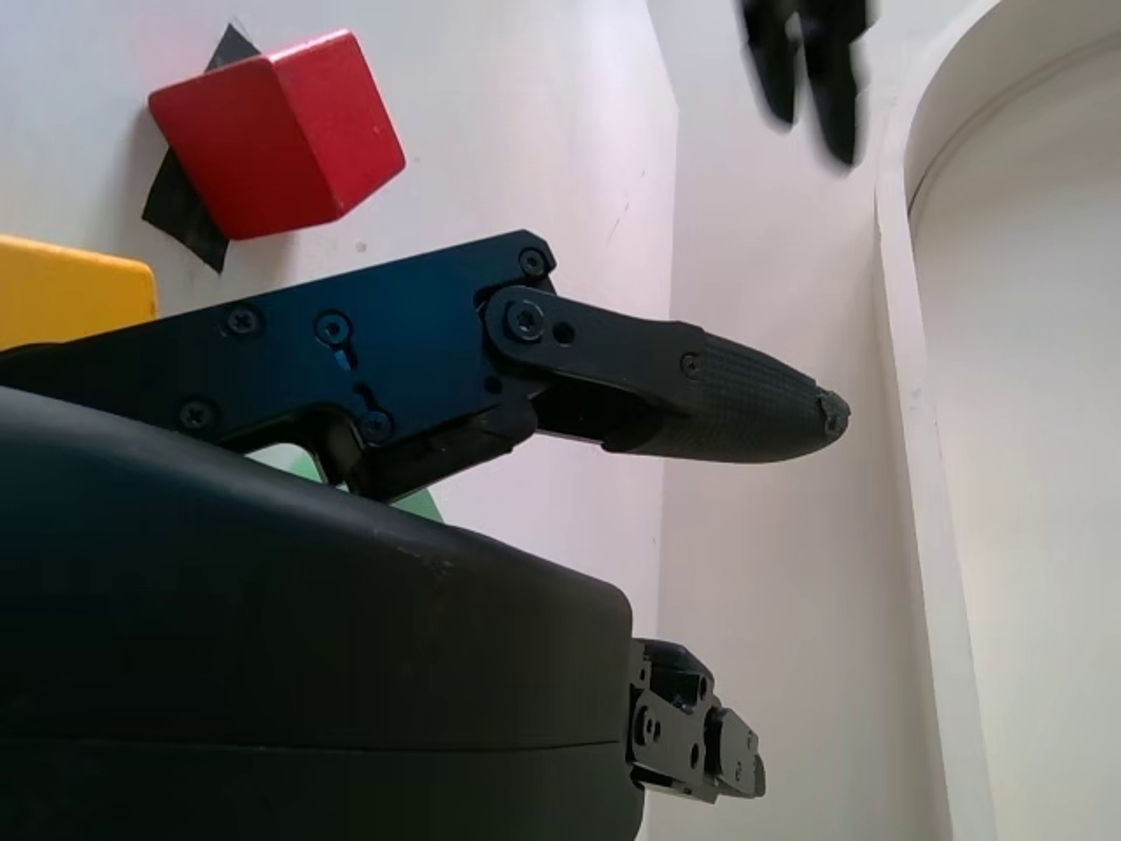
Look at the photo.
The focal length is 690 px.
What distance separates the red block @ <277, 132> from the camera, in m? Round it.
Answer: 0.20 m
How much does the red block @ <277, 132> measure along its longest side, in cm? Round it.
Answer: 7 cm
